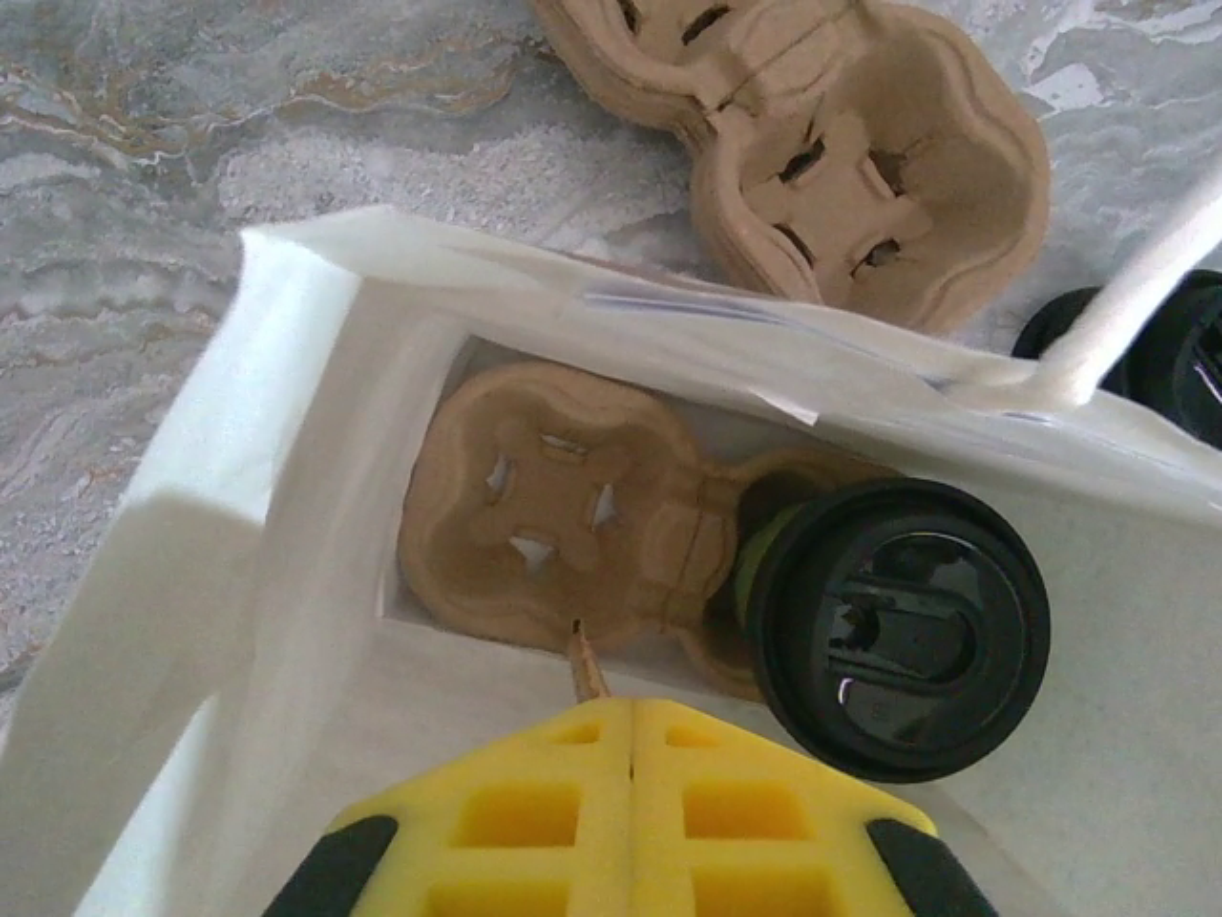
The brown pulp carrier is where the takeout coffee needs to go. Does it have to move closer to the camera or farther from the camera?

farther

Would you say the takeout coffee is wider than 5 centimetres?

yes

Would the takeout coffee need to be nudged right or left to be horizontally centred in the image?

left

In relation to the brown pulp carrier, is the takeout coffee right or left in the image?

right

